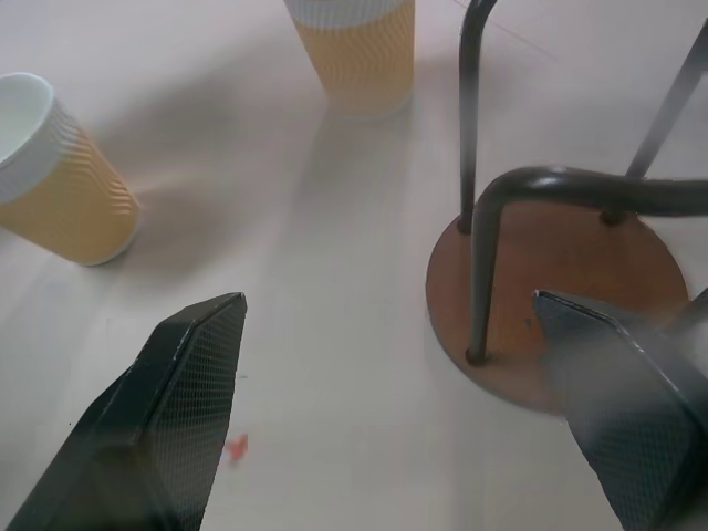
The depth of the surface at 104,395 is 0.063 m.
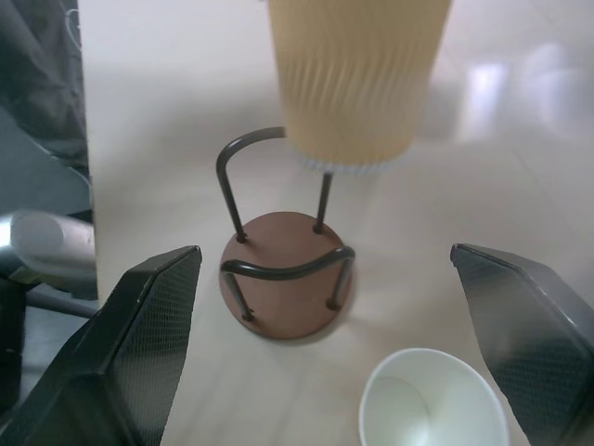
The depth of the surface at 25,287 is 0.433 m.
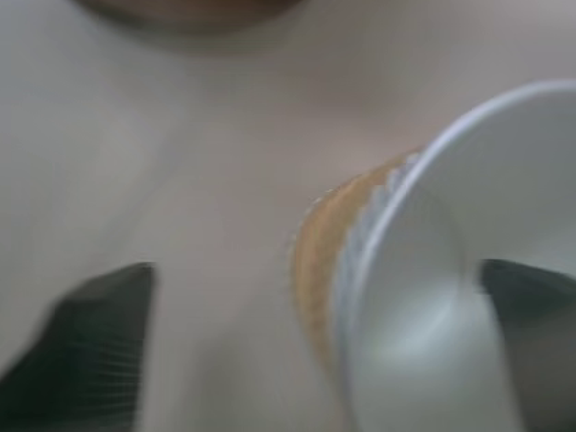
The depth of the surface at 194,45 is 0.149 m.
